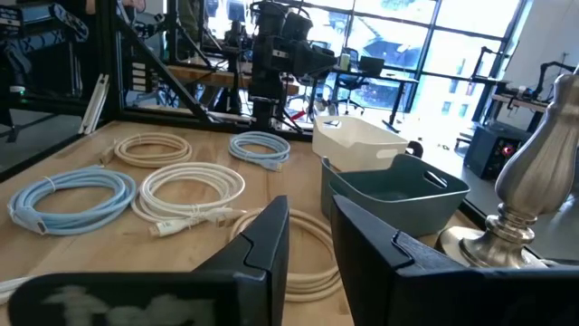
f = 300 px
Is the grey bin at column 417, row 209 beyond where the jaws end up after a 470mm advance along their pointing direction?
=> No.
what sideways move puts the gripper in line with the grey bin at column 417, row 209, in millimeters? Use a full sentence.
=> To be in line with the grey bin at column 417, row 209, the fingertips should slide 159mm to the right.
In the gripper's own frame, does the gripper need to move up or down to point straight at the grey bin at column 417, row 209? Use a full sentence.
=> For pointing at the grey bin at column 417, row 209, the required vertical shift in the gripper's own frame is down.
